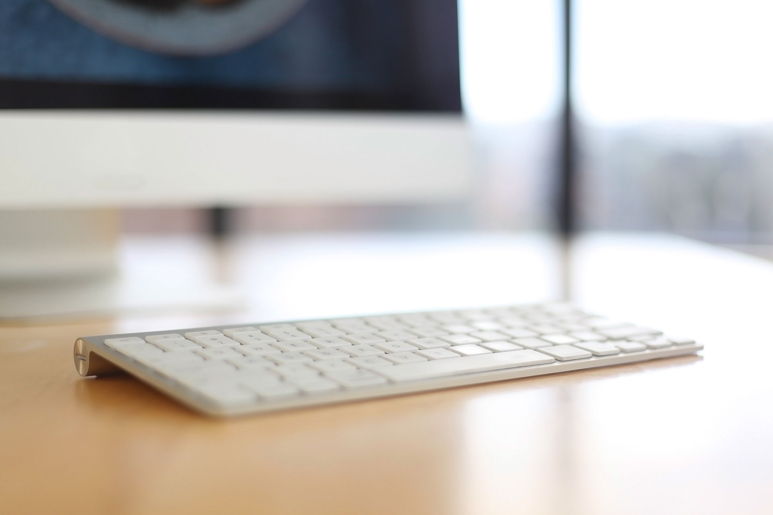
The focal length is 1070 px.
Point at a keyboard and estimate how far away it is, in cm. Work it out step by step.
Position in the image: (366, 353)
Edge pixels: (79, 372), (700, 344)
Apparent size = sqrt((700 - 79)^2 + (372 - 344)^2) = 622 px
True size: about 29.4 cm
Distance from the camera = focal length * true size / apparent size = 1070 * 29.4 / 622 = 50.6 cm
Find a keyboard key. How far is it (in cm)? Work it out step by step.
Position in the image: (463, 364)
Edge pixels: (378, 372), (552, 358)
Apparent size = sqrt((552 - 378)^2 + (372 - 358)^2) = 175 px
True size: about 8.1 cm
Distance from the camera = focal length * true size / apparent size = 1070 * 8.1 / 175 = 49.5 cm
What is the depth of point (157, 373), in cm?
46.7
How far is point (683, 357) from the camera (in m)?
0.570
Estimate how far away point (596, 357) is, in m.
0.539
